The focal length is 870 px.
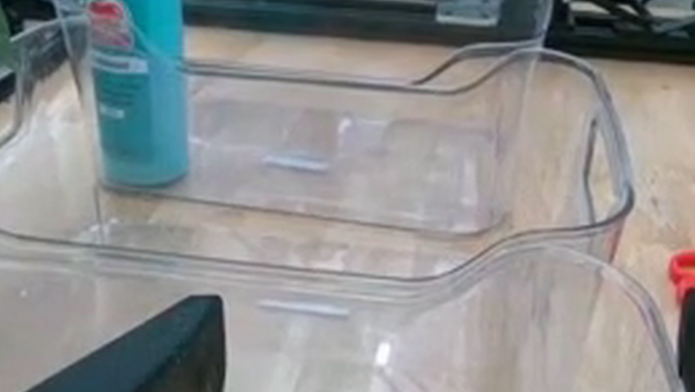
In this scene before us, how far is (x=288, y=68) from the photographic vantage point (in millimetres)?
682

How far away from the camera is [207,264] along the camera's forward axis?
0.265 m

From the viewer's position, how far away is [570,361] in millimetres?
294

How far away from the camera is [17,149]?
40.2 cm

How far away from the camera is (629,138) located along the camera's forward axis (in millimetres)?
576

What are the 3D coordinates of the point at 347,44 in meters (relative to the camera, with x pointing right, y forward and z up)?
(0.000, 0.745, 0.131)

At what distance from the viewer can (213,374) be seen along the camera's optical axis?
0.100 m

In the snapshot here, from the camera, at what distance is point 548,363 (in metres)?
0.291

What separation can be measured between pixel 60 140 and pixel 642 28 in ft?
1.682

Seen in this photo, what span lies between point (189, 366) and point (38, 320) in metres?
0.232

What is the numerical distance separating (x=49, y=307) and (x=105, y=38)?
18.0 centimetres

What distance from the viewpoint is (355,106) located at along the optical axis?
1.551ft

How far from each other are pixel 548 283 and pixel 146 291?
0.412 feet

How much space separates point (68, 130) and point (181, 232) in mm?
77

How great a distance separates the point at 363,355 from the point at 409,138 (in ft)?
0.695

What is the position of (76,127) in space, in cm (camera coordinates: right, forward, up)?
(-13.9, 44.9, 3.5)

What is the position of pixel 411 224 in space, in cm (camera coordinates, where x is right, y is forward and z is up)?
(3.5, 46.7, -1.5)

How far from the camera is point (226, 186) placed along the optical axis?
0.493 meters
